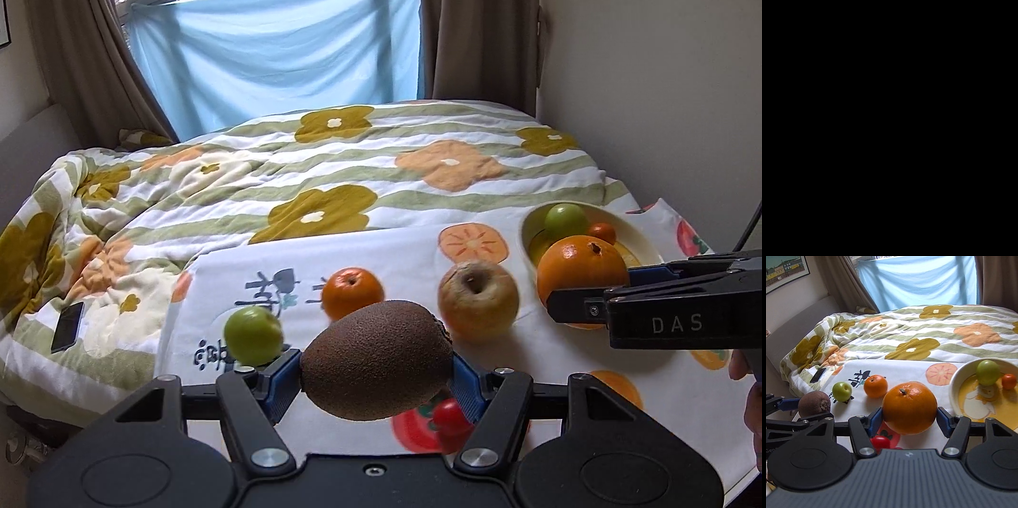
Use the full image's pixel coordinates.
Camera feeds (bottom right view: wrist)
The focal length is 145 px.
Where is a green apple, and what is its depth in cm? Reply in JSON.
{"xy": [987, 372], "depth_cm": 26.5}
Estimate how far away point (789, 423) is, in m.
0.104
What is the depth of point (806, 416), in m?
0.137
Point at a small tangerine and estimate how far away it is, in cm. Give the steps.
Position in the image: (875, 386)
Endpoints: (863, 386), (887, 386)
Size in pixels = 887 - 863 = 24 px
True size ~ 5.7 cm
Distance from the camera = focal length * true size / size in pixels = 145 * 5.7 / 24 = 34.4 cm
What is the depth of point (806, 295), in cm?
111.3
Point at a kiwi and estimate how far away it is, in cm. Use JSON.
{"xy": [814, 404], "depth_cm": 15.2}
